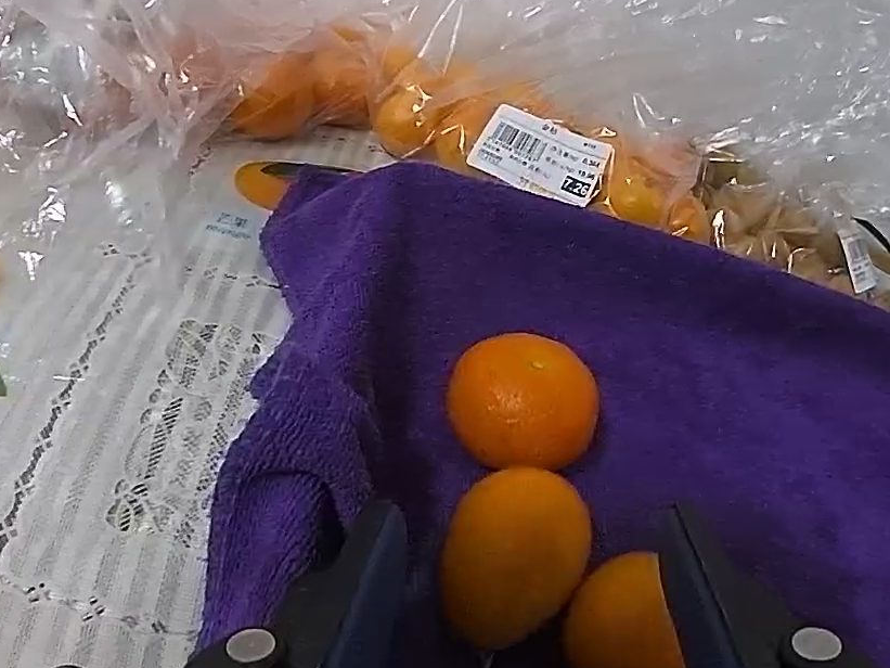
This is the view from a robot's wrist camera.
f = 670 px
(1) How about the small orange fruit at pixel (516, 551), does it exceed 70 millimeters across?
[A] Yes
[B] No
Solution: B
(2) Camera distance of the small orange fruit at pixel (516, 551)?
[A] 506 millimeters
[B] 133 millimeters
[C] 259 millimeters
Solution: B
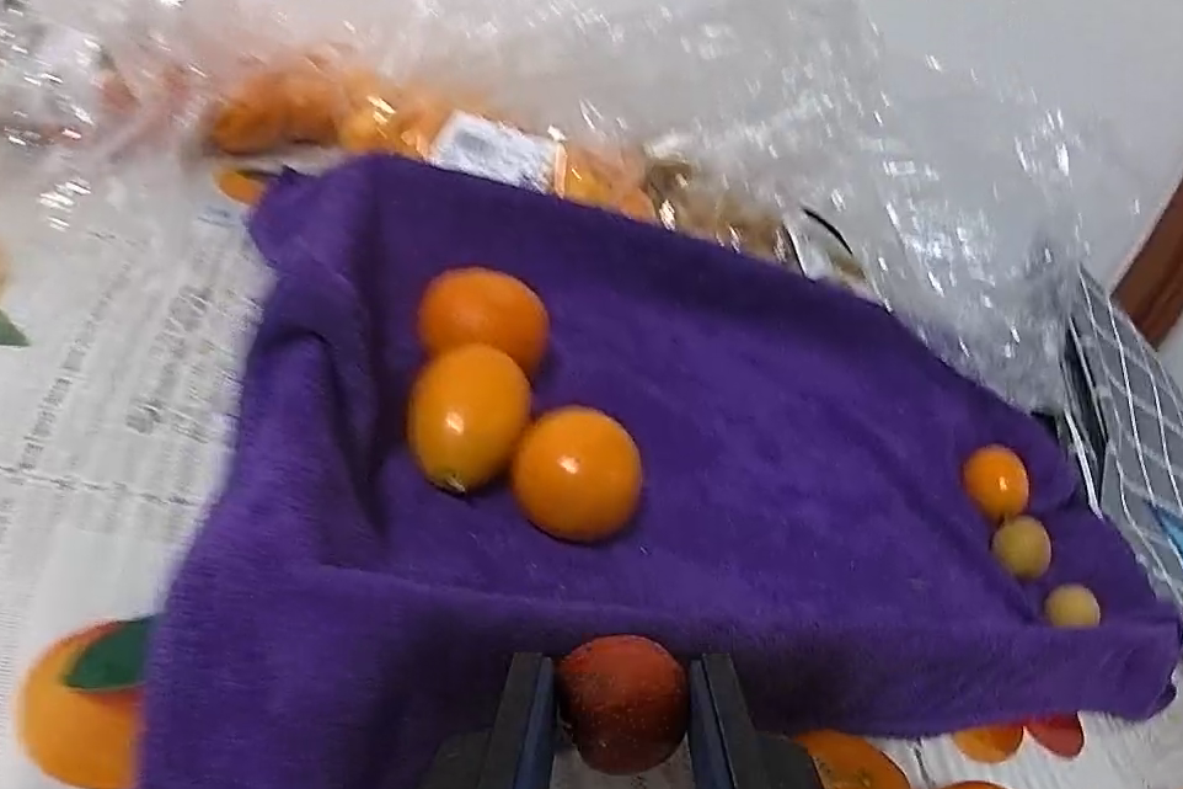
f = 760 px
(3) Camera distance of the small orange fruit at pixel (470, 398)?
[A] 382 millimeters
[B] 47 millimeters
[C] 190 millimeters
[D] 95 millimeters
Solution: C
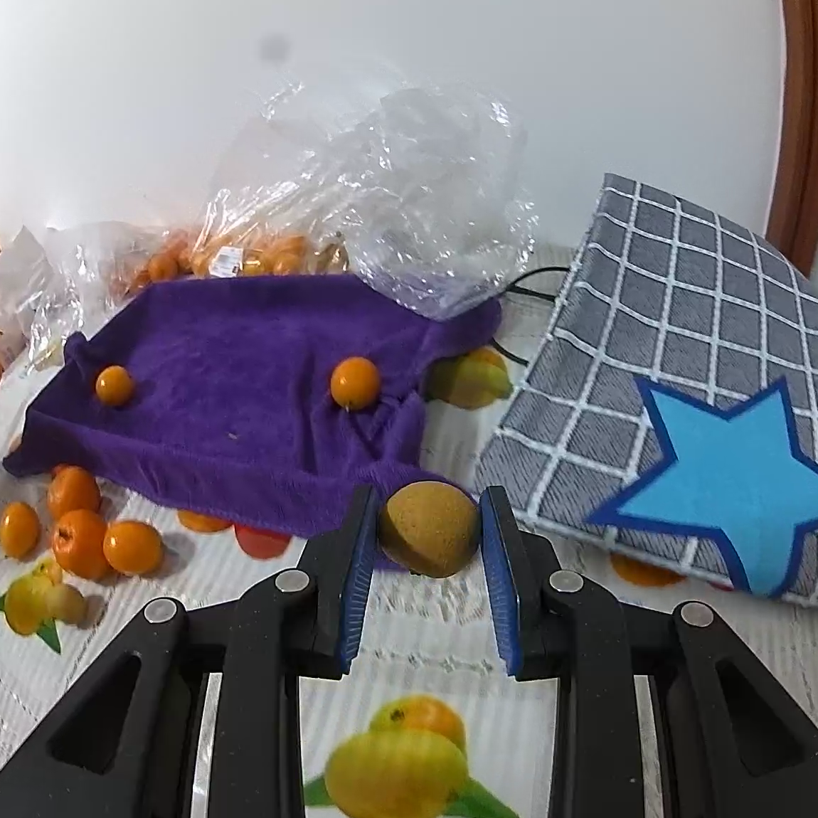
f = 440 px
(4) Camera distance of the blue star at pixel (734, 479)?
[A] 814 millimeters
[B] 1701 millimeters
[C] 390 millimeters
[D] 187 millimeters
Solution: D
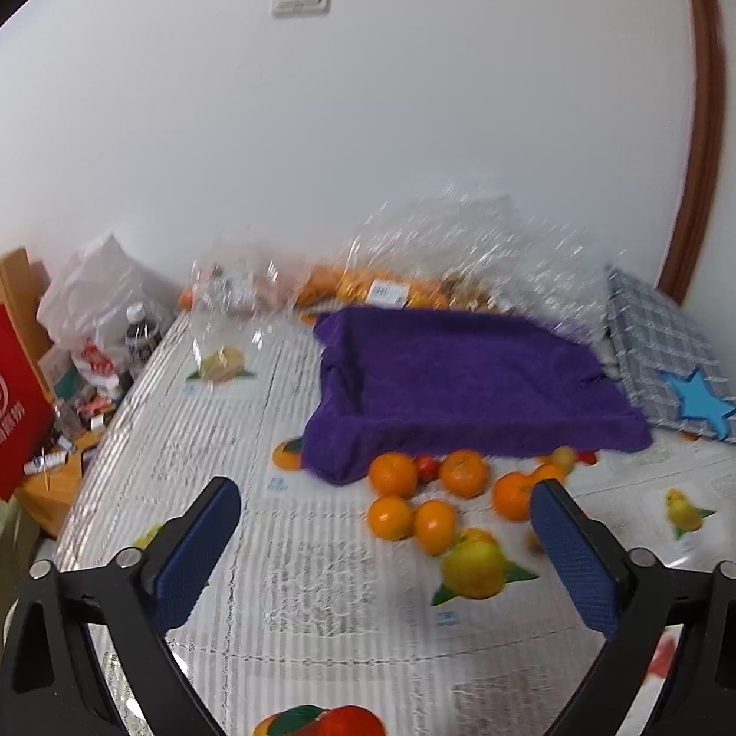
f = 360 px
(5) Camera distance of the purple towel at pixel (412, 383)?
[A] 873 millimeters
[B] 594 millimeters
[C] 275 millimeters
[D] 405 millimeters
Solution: D
